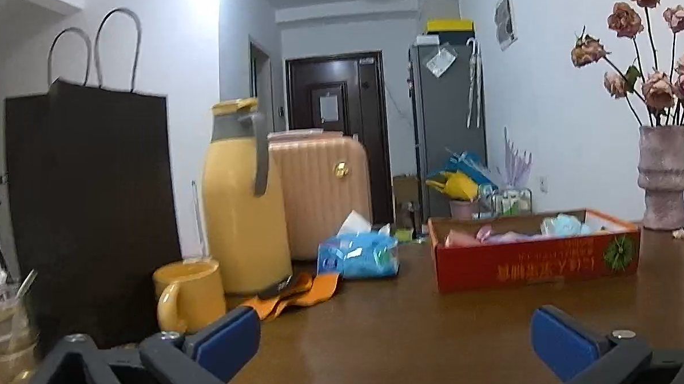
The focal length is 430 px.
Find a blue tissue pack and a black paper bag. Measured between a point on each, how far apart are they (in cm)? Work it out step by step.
Blue tissue pack: at (358, 255), depth ~ 70.5 cm
Black paper bag: at (91, 200), depth ~ 39.5 cm
Gap across the image ~ 29.6 cm
Depth gap = 70.5 - 39.5 = 31.0 cm
Straight-line distance = sqrt(gap across the image**2 + depth gap**2) = sqrt(29.6**2 + 31.0**2) = 42.9 cm
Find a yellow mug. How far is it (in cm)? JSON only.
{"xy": [191, 294], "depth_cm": 49.1}
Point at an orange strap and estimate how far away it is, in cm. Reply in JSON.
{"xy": [293, 294], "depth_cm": 63.7}
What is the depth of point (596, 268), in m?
0.601
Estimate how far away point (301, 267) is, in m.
0.800
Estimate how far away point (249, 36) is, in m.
3.632
